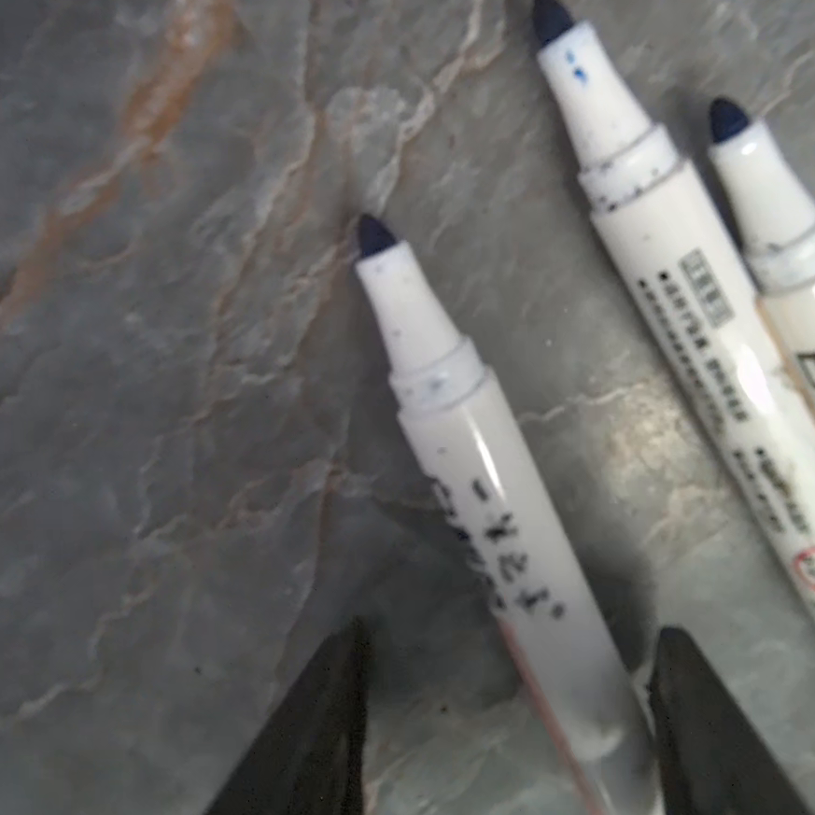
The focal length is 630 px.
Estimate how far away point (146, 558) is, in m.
0.092
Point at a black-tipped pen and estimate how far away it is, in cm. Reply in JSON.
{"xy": [553, 22], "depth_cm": 7.3}
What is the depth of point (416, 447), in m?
0.085
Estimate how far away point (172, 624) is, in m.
0.094
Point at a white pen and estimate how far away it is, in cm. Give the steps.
Pixel: (659, 224)
Endpoints: (699, 419), (787, 374)
Span in pixels = √((787 - 699)² + (419 - 374)²) = 99 px
Physical span ≈ 1.2 cm
Depth = focal length × physical span / span in pixels = 630 × 1.2 / 99 = 7.6 cm
